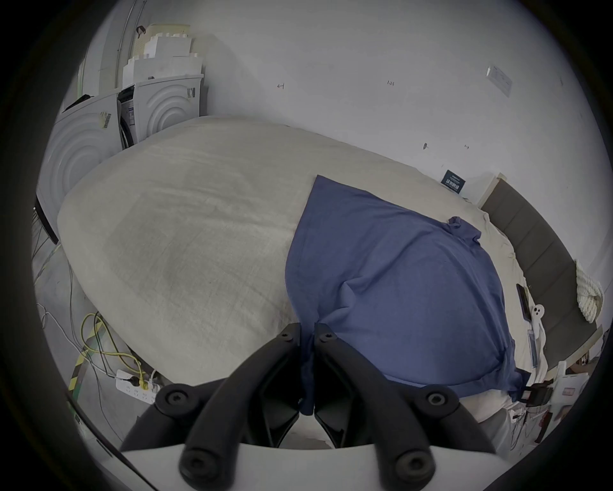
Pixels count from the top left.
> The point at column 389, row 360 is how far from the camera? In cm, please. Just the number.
19.0
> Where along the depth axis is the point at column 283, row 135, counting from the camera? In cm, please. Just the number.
74.6
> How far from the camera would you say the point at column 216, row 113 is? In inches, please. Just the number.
41.3
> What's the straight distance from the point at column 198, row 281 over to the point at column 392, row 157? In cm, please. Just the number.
120.5
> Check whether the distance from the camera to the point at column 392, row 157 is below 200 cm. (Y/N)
Y
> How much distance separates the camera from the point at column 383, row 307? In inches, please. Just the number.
9.8
